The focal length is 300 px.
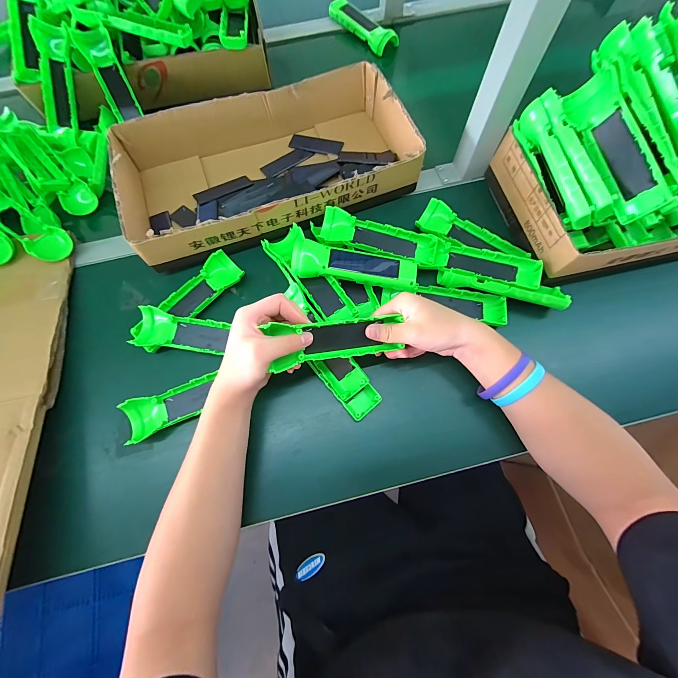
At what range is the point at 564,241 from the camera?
36.0cm

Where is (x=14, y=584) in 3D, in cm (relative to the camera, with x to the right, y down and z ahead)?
(-32.8, 24.9, 30.3)

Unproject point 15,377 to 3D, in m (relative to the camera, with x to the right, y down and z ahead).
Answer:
(-0.401, 0.047, 0.371)

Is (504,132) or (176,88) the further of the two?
(176,88)

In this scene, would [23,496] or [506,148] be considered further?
[506,148]

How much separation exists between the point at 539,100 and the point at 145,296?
1.886 feet

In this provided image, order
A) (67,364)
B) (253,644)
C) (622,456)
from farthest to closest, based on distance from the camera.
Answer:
(253,644)
(67,364)
(622,456)

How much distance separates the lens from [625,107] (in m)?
0.308

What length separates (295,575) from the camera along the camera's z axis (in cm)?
43.4

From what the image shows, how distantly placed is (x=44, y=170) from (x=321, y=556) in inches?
29.55

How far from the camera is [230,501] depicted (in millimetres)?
320

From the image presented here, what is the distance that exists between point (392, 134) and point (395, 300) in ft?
1.008

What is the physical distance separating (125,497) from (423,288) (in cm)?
45.9

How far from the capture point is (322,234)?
0.429 m

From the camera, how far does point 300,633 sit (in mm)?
398

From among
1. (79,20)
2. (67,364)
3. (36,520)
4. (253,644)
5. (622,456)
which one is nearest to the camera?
(622,456)

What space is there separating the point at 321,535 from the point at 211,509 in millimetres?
215

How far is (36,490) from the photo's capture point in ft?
1.106

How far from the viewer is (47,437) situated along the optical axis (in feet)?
1.187

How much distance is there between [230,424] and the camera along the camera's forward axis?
1.030 ft

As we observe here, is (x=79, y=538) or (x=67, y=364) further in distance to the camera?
(x=67, y=364)

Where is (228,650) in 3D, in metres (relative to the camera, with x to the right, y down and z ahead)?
(-0.350, 0.992, 0.954)

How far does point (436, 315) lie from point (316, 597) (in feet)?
1.333
